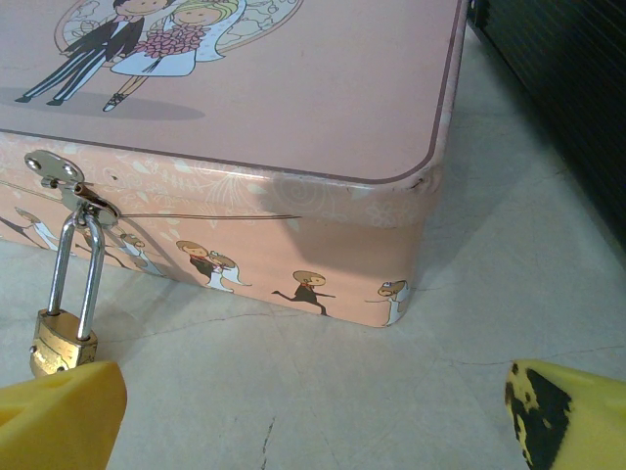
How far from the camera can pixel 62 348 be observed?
0.485 ft

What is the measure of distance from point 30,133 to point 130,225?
0.145ft

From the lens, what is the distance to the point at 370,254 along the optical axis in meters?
0.119

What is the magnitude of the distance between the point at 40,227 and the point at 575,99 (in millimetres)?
256

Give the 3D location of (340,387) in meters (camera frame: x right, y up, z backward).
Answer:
(0.013, -0.059, -0.149)

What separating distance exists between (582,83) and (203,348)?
200 millimetres

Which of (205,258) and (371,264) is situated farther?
(205,258)

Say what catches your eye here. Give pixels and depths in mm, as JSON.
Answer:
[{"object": "clasp", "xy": [59, 174], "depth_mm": 132}, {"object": "pink tin", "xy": [293, 107], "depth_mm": 118}, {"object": "padlock", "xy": [59, 341], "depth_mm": 148}]

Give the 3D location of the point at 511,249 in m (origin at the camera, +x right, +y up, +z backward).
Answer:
(0.094, -0.006, -0.177)

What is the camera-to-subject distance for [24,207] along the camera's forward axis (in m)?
0.169

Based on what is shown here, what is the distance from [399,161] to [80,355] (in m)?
0.139

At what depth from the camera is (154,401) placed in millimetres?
153

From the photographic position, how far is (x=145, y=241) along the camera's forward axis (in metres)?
0.159

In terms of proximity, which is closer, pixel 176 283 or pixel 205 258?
pixel 205 258

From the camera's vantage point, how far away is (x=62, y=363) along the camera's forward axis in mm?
149

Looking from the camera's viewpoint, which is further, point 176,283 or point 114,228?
point 176,283

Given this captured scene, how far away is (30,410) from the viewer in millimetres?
68

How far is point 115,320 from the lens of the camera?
0.177 meters
